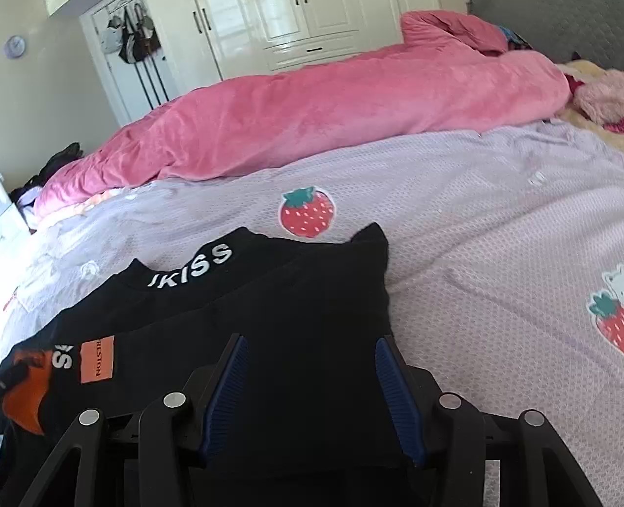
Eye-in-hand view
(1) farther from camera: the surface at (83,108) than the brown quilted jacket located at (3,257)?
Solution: No brown quilted jacket in view, so I can't say.
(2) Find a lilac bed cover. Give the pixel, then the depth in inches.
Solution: (486,239), 8.7in
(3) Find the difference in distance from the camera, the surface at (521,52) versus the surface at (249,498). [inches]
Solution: Approx. 13.3in.
